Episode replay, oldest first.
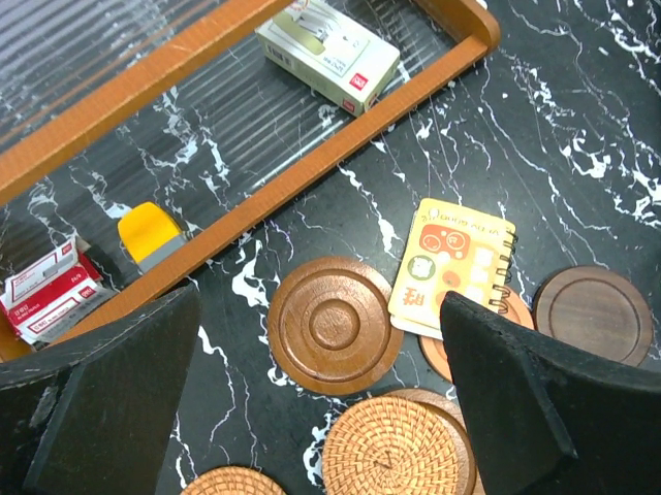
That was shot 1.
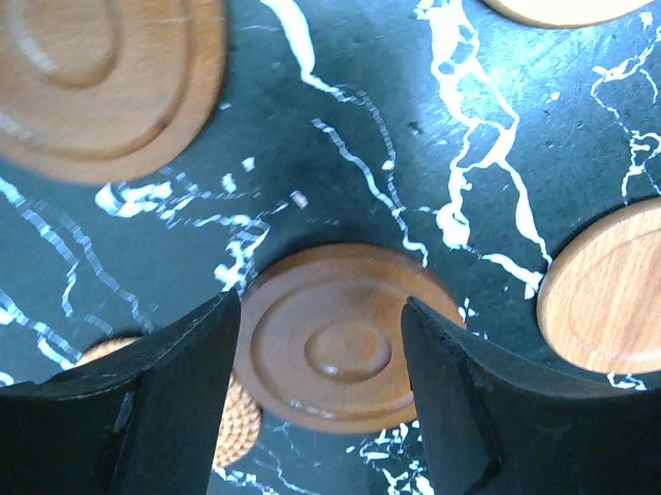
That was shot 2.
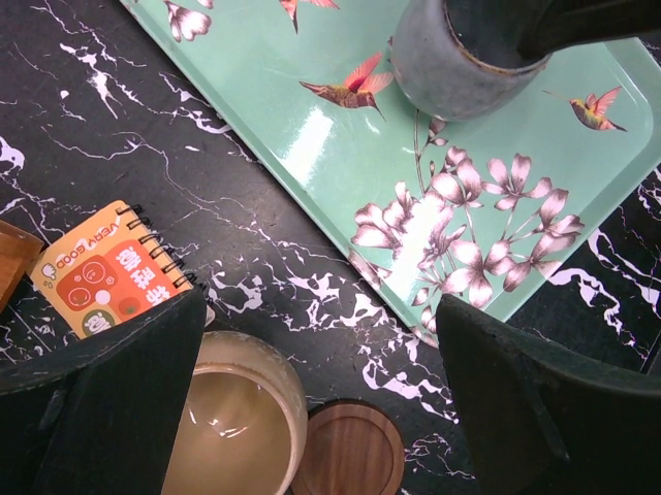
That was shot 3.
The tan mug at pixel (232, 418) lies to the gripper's left.
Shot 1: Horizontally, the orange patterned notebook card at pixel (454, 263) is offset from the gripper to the right.
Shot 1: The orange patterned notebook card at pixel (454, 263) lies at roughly 0.319m from the camera.
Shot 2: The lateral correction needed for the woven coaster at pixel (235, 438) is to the left.
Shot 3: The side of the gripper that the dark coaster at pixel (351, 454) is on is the right.
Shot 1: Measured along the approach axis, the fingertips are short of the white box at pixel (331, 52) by 0.261m.
